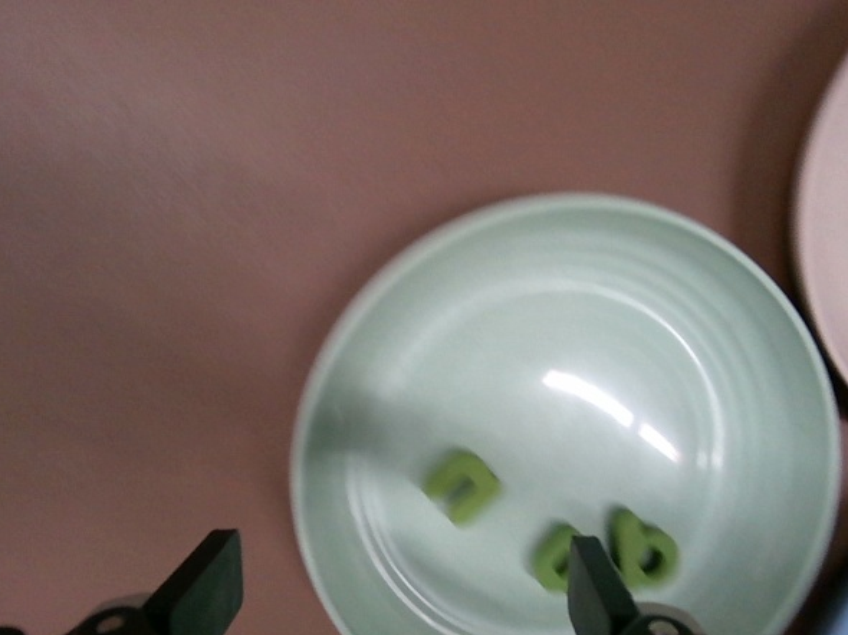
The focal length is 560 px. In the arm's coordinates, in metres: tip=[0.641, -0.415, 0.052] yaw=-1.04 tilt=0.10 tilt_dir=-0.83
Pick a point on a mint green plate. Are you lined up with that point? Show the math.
Mint green plate: at (591, 344)
Spot straight below the gripper: (402, 504)
Offset right in the image: about 0.075 m
Offset up in the image: about 0.059 m
Image right, in the arm's axes = (cos(yaw), sin(yaw)) = (cos(-1.04), sin(-1.04)) = (0.506, -0.862)
Image up, in the arm's axes = (-sin(yaw), cos(yaw)) = (0.862, 0.506)
Move = offset right * image right + offset up * image up = 0.075 * (0.506, -0.862) + 0.059 * (0.862, 0.506) = (0.089, -0.035) m
Goal = tip + move = (0.641, -0.415) + (0.089, -0.035) = (0.730, -0.450) m
Distance to move = sqrt(0.089^2 + (-0.035)^2) = 0.096 m
Lined up (within 0.02 m)? 0.096 >= 0.02, so no
